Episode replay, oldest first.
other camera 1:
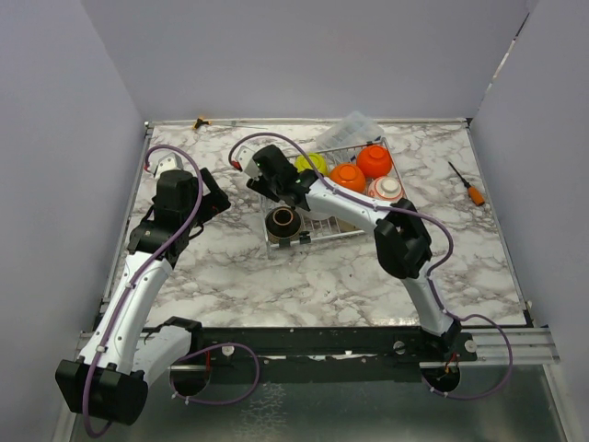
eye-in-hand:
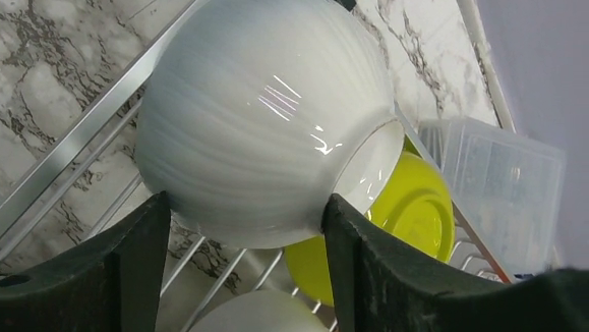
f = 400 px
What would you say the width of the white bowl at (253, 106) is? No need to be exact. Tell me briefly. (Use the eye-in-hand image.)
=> 10 centimeters
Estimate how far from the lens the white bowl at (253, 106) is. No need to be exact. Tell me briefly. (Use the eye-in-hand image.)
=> Looks like 13 centimeters.
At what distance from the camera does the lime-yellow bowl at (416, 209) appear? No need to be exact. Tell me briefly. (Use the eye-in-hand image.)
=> Maybe 22 centimeters.
